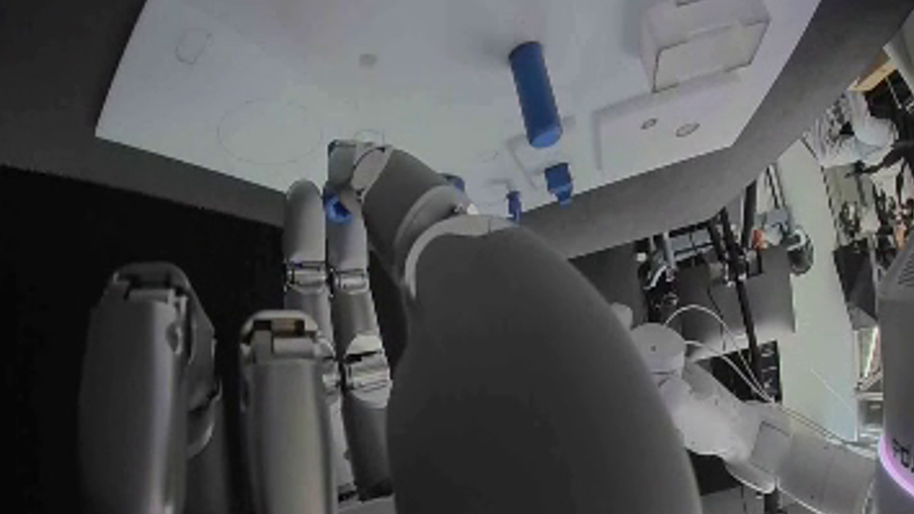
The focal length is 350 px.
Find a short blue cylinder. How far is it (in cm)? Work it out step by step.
Position in the image: (535, 96)
Edges: (524, 46), (548, 146)
Size in pixels = √((548 − 524)² + (146 − 46)²) = 103 px
True size ≈ 3.9 cm
Depth = focal length × true size / size in pixels = 350 × 3.9 / 103 = 13.3 cm
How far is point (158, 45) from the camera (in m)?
0.10
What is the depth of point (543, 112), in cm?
13.3
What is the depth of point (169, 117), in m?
0.14
